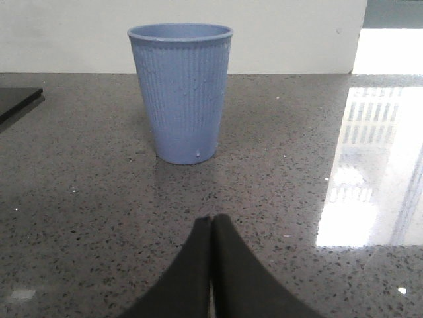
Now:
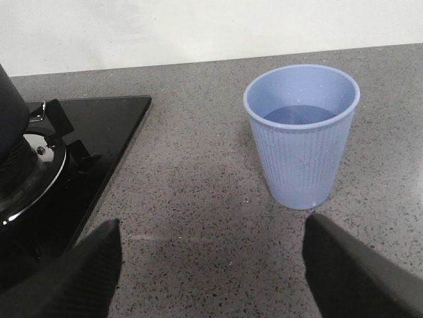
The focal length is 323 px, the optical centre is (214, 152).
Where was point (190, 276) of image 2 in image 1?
[47, 218]
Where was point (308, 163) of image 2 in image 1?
[188, 91]
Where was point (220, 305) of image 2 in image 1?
[77, 239]
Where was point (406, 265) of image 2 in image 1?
[279, 198]
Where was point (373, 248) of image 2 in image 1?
[250, 188]
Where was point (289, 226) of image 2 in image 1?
[171, 176]
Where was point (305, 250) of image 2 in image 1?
on the gripper
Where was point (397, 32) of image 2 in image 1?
[280, 62]
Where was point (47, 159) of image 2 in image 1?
out of view
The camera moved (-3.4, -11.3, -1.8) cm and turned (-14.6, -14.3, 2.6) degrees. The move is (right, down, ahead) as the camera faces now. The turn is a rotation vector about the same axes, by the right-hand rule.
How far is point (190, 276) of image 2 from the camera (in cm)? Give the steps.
Same point in image 1: (47, 218)
Lens distortion: small
Corrected for the turn = (47, 218) rotated by (14.6, 14.3, -2.6) degrees = (143, 137)
Parallax in y = 137 − 276 = -139 px
Pixels from centre = 137 − 152 = -15 px
Depth = (focal length × move down − pixels from centre × move ahead) ÷ parallax = (323 × (-11.3) − (-15) × (-1.8)) ÷ (-139) = (-3649.9 − 27) ÷ (-139) = -3676.9 ÷ (-139) = 26.5 cm
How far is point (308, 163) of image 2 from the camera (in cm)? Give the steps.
Same point in image 1: (188, 91)
Lens distortion: small
Corrected for the turn = (188, 91) rotated by (14.6, 14.3, -2.6) degrees = (266, -3)
Parallax in y = -3 − 163 = -166 px
Pixels from centre = -3 − 152 = -155 px
Depth = (focal length × move down − pixels from centre × move ahead) ÷ parallax = (323 × (-11.3) − (-155) × (-1.8)) ÷ (-166) = (-3649.9 − 279) ÷ (-166) = -3928.9 ÷ (-166) = 23.7 cm
